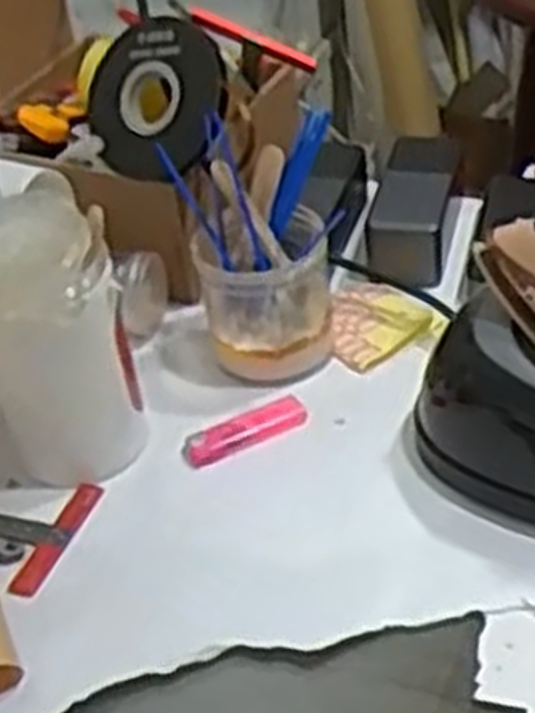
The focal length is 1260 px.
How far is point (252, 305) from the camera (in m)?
0.787
